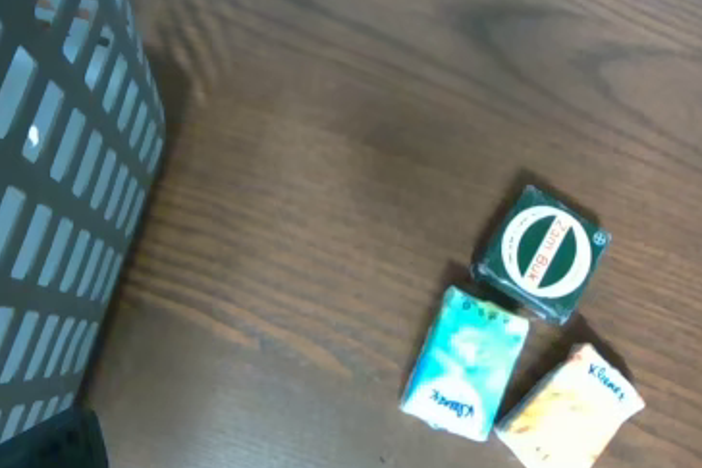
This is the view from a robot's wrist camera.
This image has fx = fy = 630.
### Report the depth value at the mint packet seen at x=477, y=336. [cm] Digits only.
35.5

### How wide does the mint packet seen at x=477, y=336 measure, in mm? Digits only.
50

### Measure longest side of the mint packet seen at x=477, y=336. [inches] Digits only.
3.0

